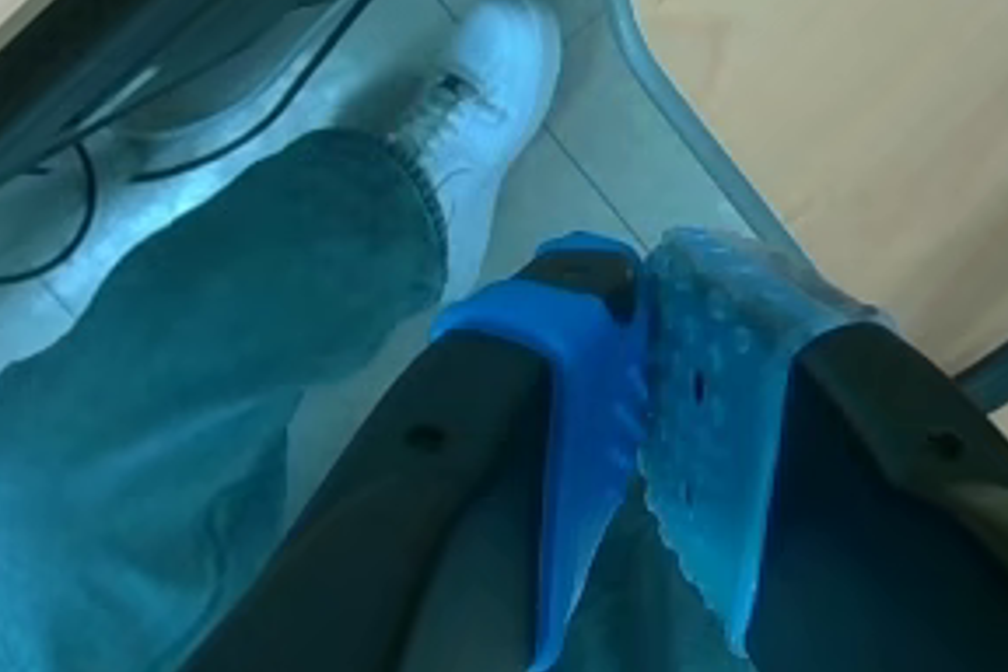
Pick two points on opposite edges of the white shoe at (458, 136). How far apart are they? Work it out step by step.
True size ≈ 8.9 cm
Opposite edges: (407, 115), (511, 158)
Size in pixels = √((511 − 407)² + (158 − 115)²) = 113 px
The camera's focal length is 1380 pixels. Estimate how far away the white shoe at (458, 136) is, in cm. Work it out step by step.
Depth = focal length × true size / size in pixels = 1380 × 8.9 / 113 = 108.7 cm
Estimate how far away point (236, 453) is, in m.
0.892
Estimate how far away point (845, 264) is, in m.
0.407
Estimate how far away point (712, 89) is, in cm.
39.8
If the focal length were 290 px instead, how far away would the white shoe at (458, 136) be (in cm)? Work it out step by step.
Depth = focal length × true size / size in pixels = 290 × 8.9 / 113 = 22.8 cm
